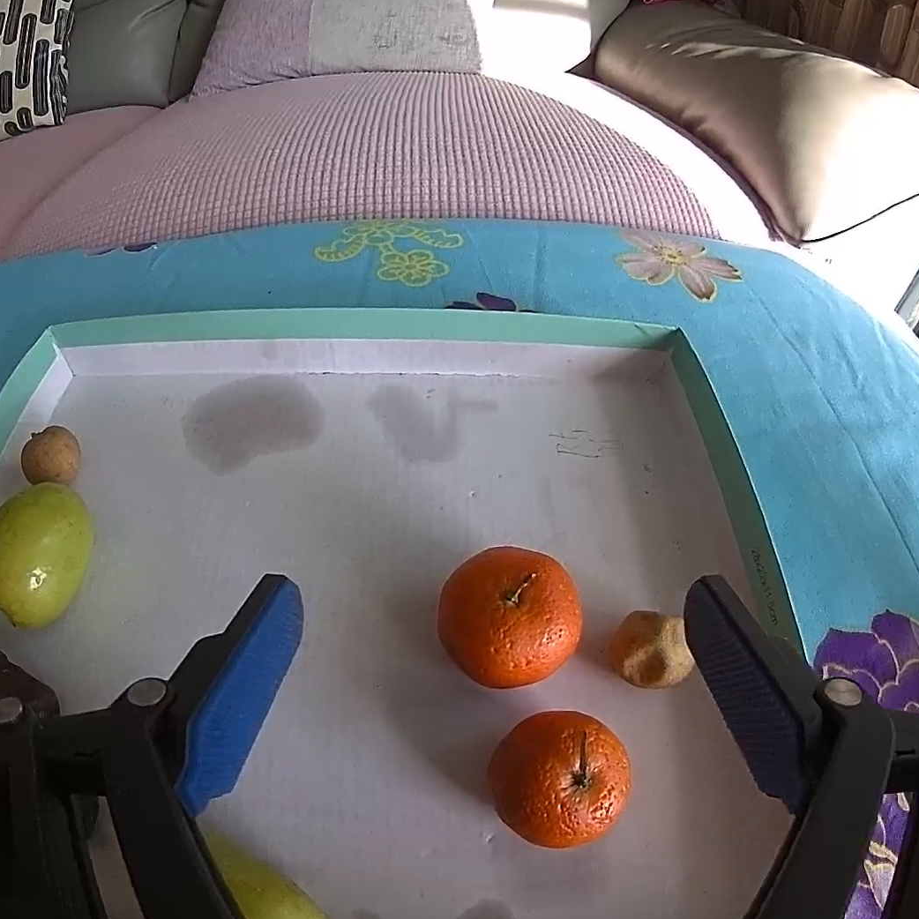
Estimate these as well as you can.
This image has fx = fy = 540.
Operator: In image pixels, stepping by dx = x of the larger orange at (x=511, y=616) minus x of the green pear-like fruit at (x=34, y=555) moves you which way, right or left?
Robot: Right.
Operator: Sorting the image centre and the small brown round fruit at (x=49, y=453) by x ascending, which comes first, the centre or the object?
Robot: The object.
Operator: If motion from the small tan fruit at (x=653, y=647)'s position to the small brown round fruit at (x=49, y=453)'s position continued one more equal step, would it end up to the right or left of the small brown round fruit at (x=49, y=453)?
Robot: Left.
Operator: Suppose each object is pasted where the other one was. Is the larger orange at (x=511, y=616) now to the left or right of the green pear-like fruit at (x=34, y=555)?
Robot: Left.
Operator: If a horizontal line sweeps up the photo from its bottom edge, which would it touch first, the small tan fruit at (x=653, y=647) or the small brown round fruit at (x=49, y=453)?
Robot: The small tan fruit.
